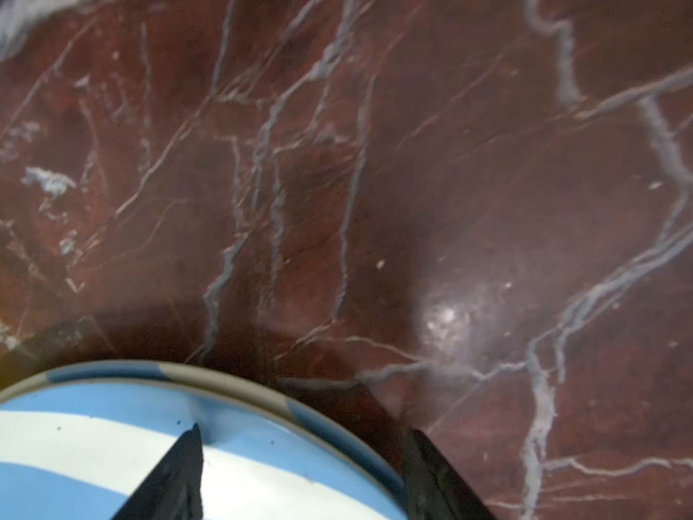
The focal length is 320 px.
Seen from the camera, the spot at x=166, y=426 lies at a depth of 90mm.
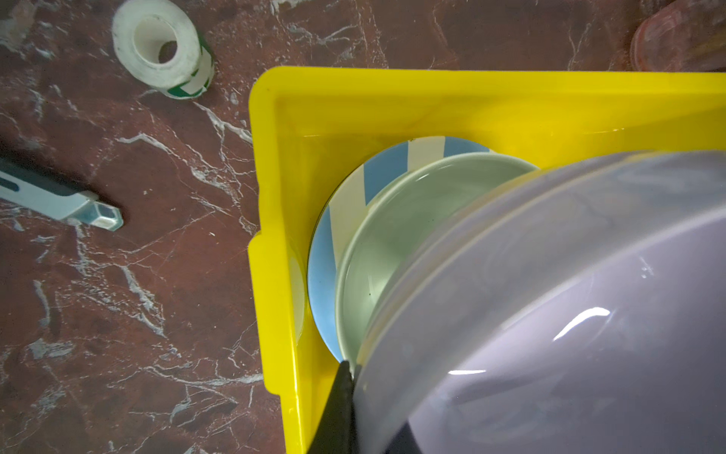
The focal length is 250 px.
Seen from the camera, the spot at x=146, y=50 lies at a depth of 183mm.
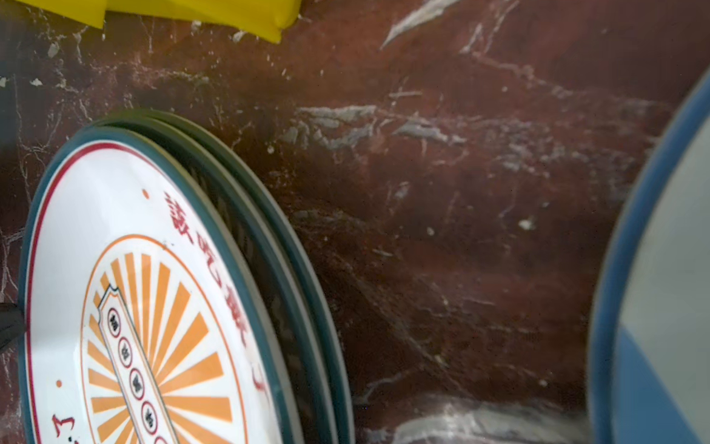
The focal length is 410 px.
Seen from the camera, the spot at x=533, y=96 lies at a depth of 111mm.
